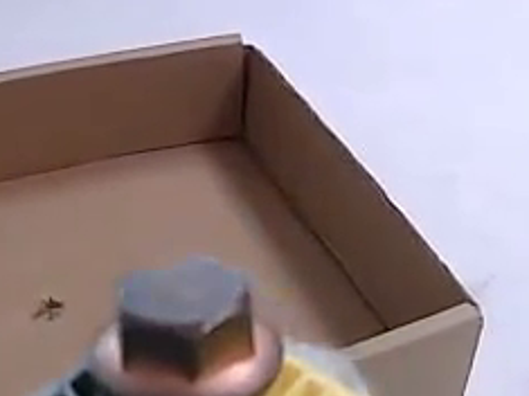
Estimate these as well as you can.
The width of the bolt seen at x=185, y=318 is 0.6 in.
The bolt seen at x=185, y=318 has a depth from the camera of 4.2 in.
